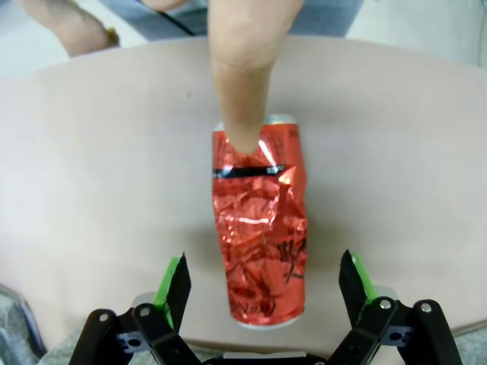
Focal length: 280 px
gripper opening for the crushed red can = 5.5 cm
